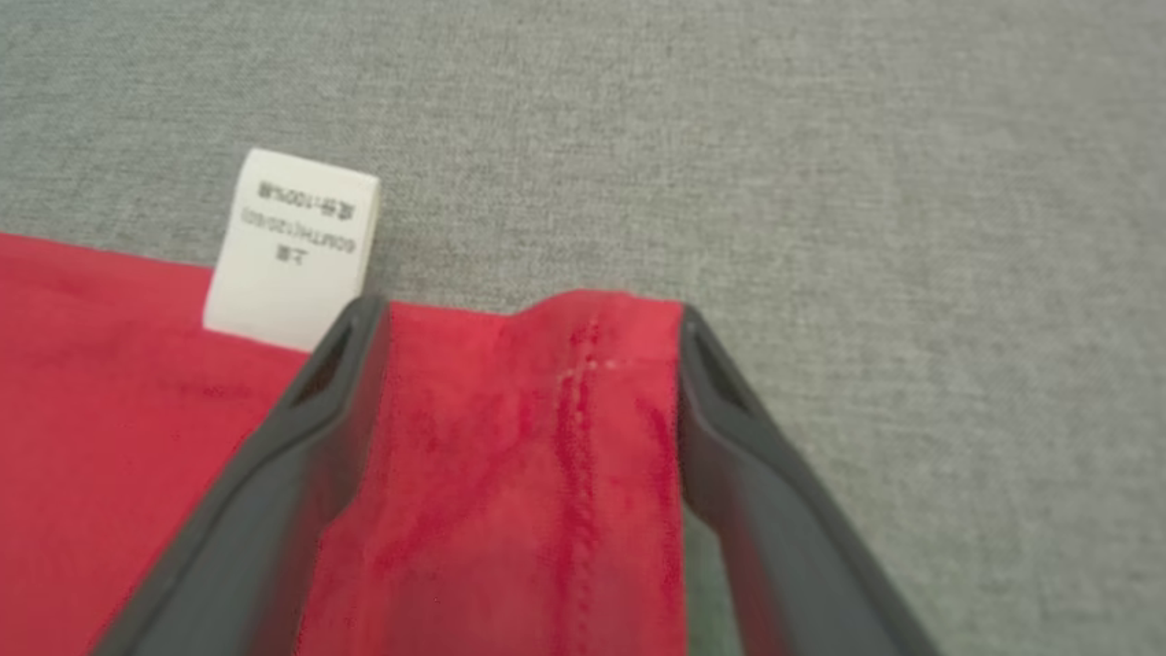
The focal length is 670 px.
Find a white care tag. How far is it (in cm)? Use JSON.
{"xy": [291, 265], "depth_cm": 10.7}
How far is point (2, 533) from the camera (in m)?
0.103
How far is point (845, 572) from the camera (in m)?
0.064
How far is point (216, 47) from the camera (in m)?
0.164
